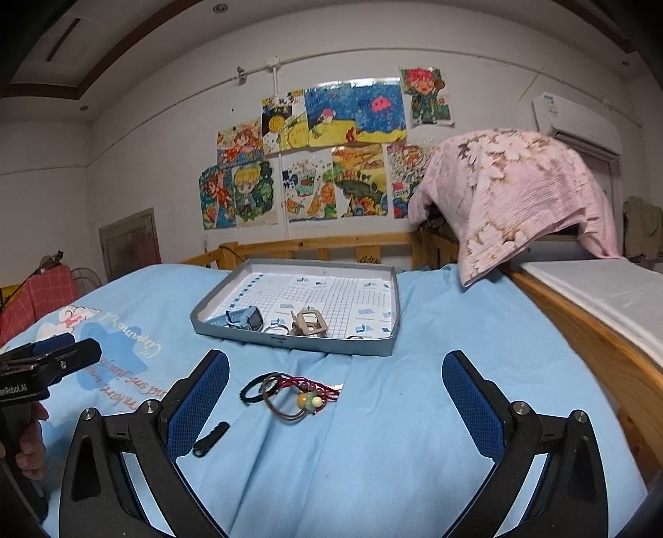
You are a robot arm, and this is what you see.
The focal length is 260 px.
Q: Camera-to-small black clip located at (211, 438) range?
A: 196 mm.
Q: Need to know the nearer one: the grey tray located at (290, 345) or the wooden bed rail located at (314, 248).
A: The grey tray.
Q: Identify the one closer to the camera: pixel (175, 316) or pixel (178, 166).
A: Pixel (175, 316).
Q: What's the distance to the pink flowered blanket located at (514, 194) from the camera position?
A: 387 mm.
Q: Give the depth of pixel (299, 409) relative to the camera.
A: 245 mm.
